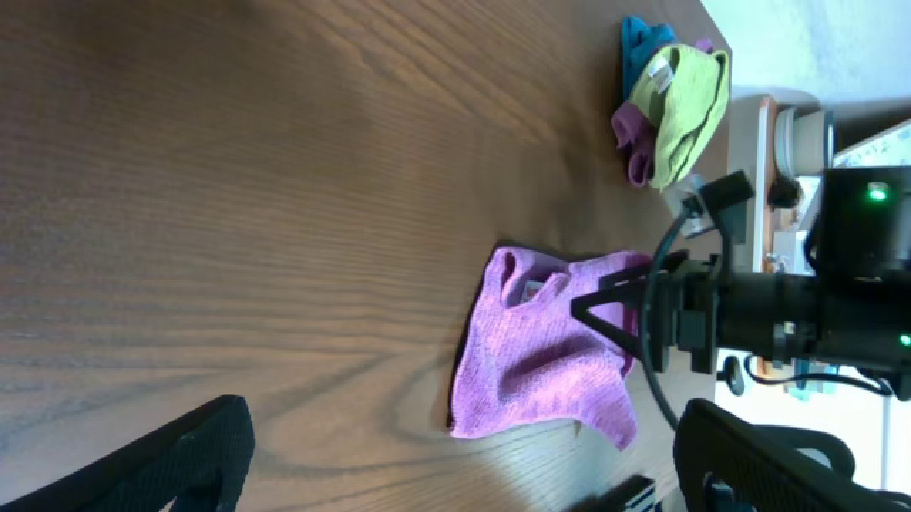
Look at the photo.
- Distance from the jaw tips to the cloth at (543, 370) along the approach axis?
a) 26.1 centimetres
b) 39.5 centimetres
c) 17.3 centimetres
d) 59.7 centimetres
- a
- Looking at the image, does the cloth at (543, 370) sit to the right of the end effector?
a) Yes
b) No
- a
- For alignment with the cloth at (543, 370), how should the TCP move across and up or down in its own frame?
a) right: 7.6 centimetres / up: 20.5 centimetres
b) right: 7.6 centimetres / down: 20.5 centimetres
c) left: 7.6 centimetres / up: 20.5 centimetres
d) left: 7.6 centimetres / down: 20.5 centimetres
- b
